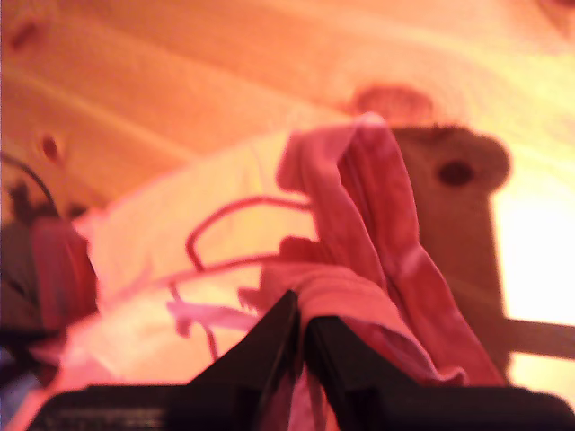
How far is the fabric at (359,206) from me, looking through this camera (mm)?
183
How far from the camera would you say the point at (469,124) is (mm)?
174
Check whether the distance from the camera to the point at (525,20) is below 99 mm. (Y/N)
N
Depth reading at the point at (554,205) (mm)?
161
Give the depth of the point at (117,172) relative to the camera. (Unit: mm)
244
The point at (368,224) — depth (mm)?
181
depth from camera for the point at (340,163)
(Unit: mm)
185
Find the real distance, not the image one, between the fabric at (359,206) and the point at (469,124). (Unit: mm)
57
